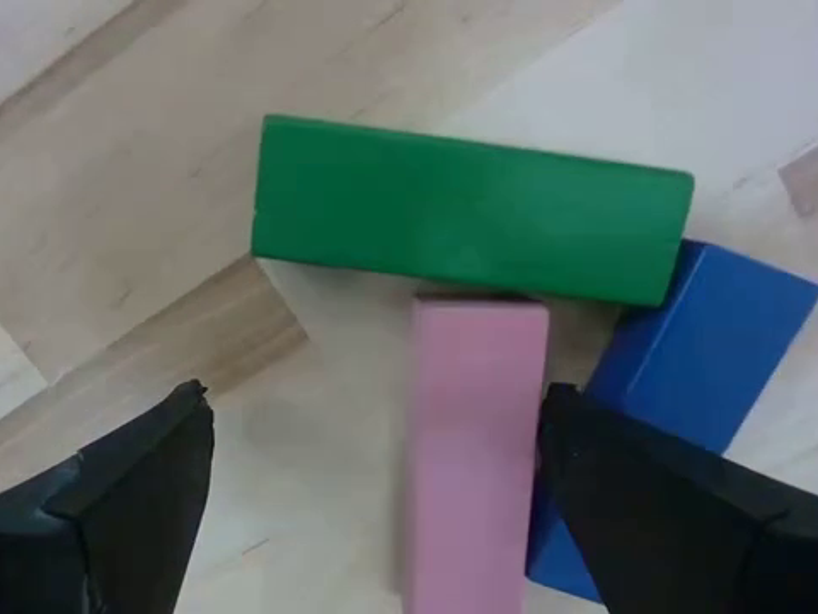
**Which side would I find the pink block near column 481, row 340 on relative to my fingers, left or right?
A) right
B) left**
A

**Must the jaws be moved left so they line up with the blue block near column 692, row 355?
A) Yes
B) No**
B

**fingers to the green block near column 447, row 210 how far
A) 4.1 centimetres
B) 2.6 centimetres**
A

